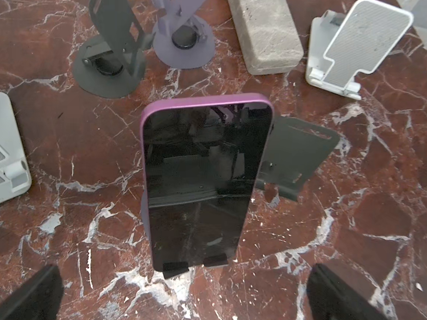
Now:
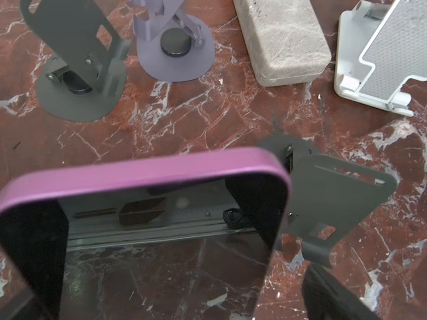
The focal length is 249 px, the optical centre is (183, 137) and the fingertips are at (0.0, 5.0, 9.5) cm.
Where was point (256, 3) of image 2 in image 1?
[248, 8]
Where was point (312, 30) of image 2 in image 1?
[289, 32]
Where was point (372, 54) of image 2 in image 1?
[332, 52]
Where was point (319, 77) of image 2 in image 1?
[294, 68]
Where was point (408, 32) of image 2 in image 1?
[357, 37]
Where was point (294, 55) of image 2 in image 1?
[276, 51]
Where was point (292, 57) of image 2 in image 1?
[274, 52]
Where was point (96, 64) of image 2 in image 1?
[128, 52]
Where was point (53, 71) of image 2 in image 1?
[89, 56]
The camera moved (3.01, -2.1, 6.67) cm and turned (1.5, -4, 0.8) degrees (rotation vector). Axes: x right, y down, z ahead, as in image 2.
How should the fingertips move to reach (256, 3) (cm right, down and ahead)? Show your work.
Same point in image 1: (248, 8)
Lens distortion: small, but non-square pixels can throw off triangulation
Depth ≈ 24.8 cm
Right of the camera ≈ 7.2 cm
Down from the camera ≈ -12.5 cm
From the fingertips = (right, down, depth) − fingertips = (7.2, -12.5, 24.8) − (0.0, 5.0, 9.5) = (7.2, -17.5, 15.3) cm
If I closed now, would that point be between the fingertips? no
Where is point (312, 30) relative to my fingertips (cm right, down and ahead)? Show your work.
Same point in image 1: (289, 32)
Lens distortion: small
Corrected for the turn = (289, 32) rotated by (-1.5, 4, -0.8) degrees = (307, 35)
Shift in x = 307 − 312 = -5 px, too small to triangulate
Depth ≈ 24.1 cm
Right of the camera ≈ 12.4 cm
Down from the camera ≈ -9.7 cm
From the fingertips = (right, down, depth) − fingertips = (12.4, -9.7, 24.1) − (0.0, 5.0, 9.5) = (12.4, -14.7, 14.6) cm
If I closed now, would that point be between the fingertips? no
